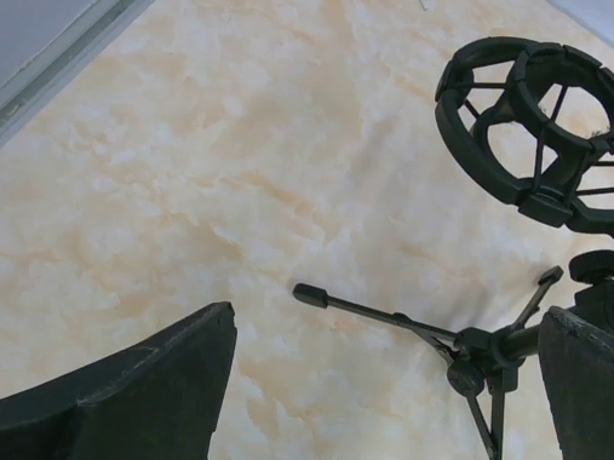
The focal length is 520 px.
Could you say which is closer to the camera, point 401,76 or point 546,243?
point 546,243

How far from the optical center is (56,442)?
7.6 cm

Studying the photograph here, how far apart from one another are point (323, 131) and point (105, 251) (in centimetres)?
16.4

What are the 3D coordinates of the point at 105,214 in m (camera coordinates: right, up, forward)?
(-0.117, 0.009, 0.329)

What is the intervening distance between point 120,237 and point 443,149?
23.5 centimetres

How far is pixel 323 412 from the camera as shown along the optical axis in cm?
31.0

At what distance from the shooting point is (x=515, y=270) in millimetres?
370

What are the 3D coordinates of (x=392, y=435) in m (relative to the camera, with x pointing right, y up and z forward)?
(0.053, -0.126, 0.312)

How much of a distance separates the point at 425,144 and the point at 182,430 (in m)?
0.320

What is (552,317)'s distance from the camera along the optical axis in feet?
0.418

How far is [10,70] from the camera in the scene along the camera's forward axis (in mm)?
350

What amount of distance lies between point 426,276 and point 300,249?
8.9 cm

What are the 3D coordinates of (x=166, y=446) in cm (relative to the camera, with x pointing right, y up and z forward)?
(-2.8, -4.4, 11.0)

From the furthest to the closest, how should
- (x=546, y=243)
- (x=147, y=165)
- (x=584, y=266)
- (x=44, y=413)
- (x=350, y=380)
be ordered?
(x=546, y=243)
(x=147, y=165)
(x=350, y=380)
(x=584, y=266)
(x=44, y=413)

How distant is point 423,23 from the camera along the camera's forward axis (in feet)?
1.437

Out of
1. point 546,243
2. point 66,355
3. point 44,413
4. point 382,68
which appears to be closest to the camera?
point 44,413

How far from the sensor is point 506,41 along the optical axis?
0.702 feet

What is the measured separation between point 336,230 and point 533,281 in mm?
153

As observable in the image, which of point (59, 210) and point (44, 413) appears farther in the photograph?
point (59, 210)

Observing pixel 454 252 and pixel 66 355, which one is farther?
pixel 454 252

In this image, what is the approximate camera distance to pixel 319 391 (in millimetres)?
313

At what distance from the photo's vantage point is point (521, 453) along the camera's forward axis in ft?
1.054

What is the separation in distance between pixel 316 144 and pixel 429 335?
0.154 metres
